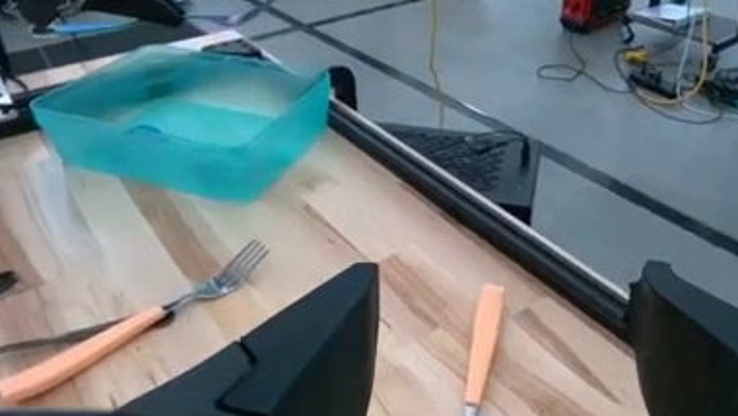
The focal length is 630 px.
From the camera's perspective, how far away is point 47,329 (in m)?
0.498

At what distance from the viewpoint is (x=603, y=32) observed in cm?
335.7

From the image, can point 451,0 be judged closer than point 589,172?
No

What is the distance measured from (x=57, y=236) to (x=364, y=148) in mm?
301

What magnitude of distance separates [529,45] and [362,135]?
2.799 metres

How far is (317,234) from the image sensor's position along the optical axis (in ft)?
1.888

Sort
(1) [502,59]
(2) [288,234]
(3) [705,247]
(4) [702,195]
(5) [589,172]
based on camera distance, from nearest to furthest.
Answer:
1. (2) [288,234]
2. (3) [705,247]
3. (4) [702,195]
4. (5) [589,172]
5. (1) [502,59]

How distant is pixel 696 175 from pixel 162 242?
6.866 ft

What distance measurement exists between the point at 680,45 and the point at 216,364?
3.483 metres

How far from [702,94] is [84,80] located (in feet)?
8.865

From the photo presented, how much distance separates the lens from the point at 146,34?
11.429 ft

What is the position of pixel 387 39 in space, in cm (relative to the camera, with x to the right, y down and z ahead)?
(10.6, -90.0, 336.3)

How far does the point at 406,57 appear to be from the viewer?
10.434 ft

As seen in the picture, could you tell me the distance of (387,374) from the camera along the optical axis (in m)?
0.442

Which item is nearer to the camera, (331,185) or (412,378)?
(412,378)

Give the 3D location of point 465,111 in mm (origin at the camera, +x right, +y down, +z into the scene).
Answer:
(413, -409, 2646)

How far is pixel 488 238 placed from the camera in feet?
1.811

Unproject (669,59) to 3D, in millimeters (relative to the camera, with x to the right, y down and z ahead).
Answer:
(1504, -745, 2983)

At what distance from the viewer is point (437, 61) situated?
10.251 ft

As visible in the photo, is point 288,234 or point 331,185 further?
point 331,185

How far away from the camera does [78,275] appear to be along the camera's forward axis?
21.61 inches

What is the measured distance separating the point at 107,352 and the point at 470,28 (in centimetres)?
331.6

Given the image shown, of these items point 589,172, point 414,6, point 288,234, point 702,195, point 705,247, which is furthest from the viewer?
point 414,6
